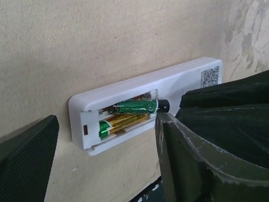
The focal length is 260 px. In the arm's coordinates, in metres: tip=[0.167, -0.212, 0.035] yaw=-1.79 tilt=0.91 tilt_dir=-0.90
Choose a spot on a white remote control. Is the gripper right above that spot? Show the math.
White remote control: pixel (191, 72)
Spot straight below the gripper: (100, 113)
Offset right in the picture: about 0.089 m
Offset up in the picture: about 0.015 m
Picture right, in the arm's axes = (cos(yaw), sin(yaw)) = (cos(-1.79), sin(-1.79)) = (-0.217, -0.976)
Picture up, in the arm's axes = (-sin(yaw), cos(yaw)) = (0.976, -0.217)
Move = offset right * picture right + offset up * picture up = 0.089 * (-0.217, -0.976) + 0.015 * (0.976, -0.217) = (-0.005, -0.090) m
New position = tip + move = (0.167, -0.212) + (-0.005, -0.090) = (0.162, -0.302) m
Distance to move = sqrt((-0.005)^2 + (-0.090)^2) = 0.090 m
Lined up (within 0.02 m)? 0.090 >= 0.02, so no
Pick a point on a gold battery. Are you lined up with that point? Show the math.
Gold battery: pixel (124, 123)
Spot straight below the gripper: (100, 113)
Offset right in the picture: about 0.021 m
Offset up in the picture: about -0.012 m
Picture right, in the arm's axes = (cos(yaw), sin(yaw)) = (cos(-1.79), sin(-1.79)) = (-0.217, -0.976)
Picture up, in the arm's axes = (-sin(yaw), cos(yaw)) = (0.976, -0.217)
Move = offset right * picture right + offset up * picture up = 0.021 * (-0.217, -0.976) + (-0.012) * (0.976, -0.217) = (-0.016, -0.018) m
New position = tip + move = (0.167, -0.212) + (-0.016, -0.018) = (0.151, -0.230) m
Distance to move = sqrt((-0.016)^2 + (-0.018)^2) = 0.024 m
Lined up (within 0.02 m)? 0.024 >= 0.02, so no
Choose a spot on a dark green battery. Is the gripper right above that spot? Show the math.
Dark green battery: pixel (137, 106)
Spot straight below the gripper: (100, 113)
Offset right in the picture: about 0.028 m
Offset up in the picture: about 0.000 m
Picture right, in the arm's axes = (cos(yaw), sin(yaw)) = (cos(-1.79), sin(-1.79)) = (-0.217, -0.976)
Picture up, in the arm's axes = (-sin(yaw), cos(yaw)) = (0.976, -0.217)
Move = offset right * picture right + offset up * picture up = 0.028 * (-0.217, -0.976) + 0.000 * (0.976, -0.217) = (-0.006, -0.027) m
New position = tip + move = (0.167, -0.212) + (-0.006, -0.027) = (0.161, -0.239) m
Distance to move = sqrt((-0.006)^2 + (-0.027)^2) = 0.028 m
Lined up (within 0.02 m)? 0.028 >= 0.02, so no
